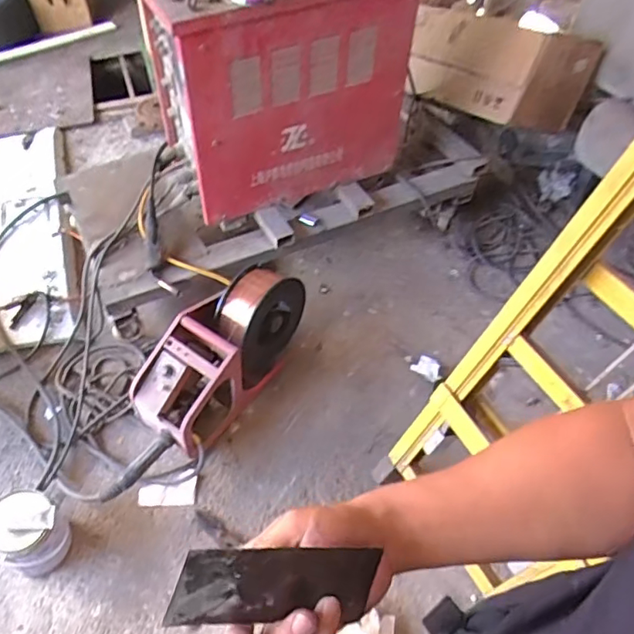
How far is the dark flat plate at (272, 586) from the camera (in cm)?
35.2
